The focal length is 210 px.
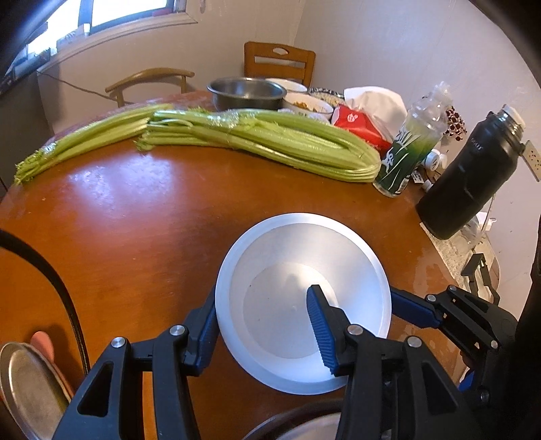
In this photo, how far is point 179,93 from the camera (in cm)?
43.8

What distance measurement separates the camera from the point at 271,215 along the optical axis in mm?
249

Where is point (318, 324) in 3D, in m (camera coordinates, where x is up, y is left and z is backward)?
(-0.044, -0.025, -0.095)

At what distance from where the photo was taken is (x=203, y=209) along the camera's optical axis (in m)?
0.236

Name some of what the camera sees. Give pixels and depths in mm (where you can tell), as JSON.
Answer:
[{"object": "white paper bowl", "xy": [301, 301], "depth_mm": 146}, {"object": "green bottle", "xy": [406, 152], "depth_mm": 251}, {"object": "steel bowl", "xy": [247, 91], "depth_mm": 378}, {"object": "round wooden table", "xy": [135, 217], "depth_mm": 212}, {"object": "metal bowl", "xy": [304, 426]}, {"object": "red tissue pack", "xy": [358, 125], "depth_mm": 313}]

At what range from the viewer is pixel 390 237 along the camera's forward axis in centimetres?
27.2

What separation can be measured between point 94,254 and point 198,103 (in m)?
0.408

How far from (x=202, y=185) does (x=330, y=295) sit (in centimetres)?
20.5

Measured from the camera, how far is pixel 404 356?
58 mm

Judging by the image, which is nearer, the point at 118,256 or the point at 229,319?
the point at 229,319

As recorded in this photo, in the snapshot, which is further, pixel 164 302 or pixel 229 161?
pixel 229 161

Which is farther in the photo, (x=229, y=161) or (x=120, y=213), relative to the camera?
(x=229, y=161)

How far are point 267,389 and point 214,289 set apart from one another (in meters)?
0.114

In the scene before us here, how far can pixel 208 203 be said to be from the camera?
9.54 inches

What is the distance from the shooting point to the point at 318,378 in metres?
0.085

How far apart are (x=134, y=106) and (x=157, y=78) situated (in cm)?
64.6

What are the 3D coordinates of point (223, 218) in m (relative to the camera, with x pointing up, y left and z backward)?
(0.020, 0.052, -0.234)

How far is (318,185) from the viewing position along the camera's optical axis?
0.975 ft
